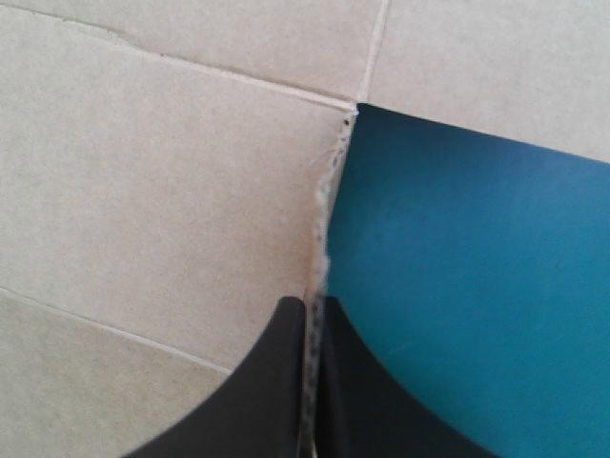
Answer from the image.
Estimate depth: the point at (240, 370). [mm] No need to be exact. approximately 84 mm
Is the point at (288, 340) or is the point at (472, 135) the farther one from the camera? the point at (472, 135)
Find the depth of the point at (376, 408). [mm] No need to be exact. approximately 72 mm
